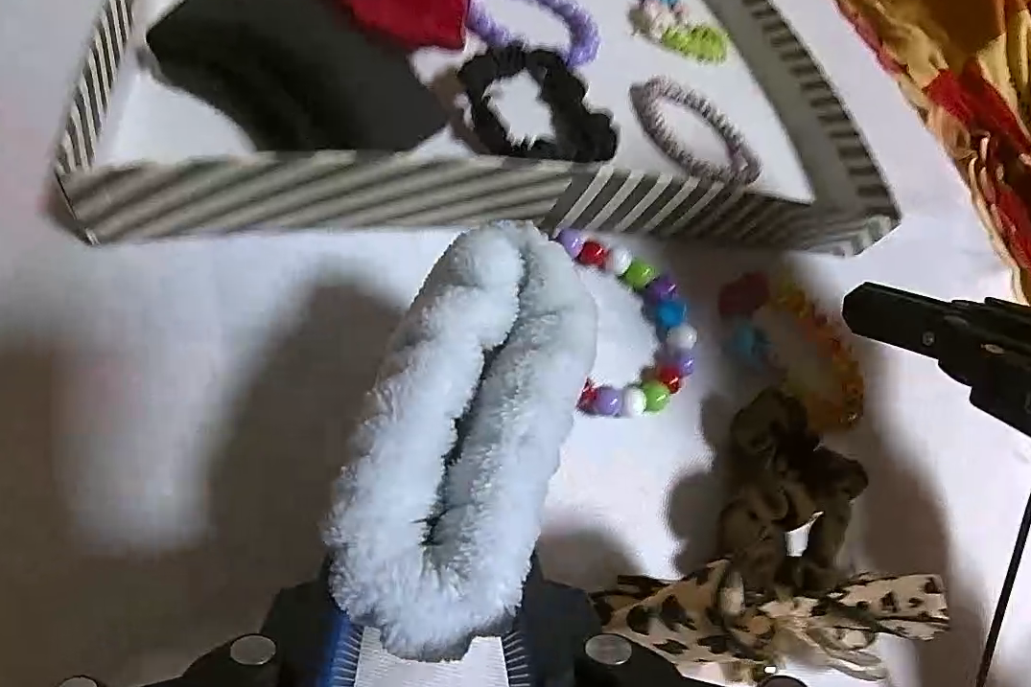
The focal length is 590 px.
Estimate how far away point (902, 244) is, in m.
0.257
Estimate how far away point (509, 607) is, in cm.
8.7
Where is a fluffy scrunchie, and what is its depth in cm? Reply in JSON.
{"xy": [463, 445], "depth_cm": 9.9}
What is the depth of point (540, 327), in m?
0.105
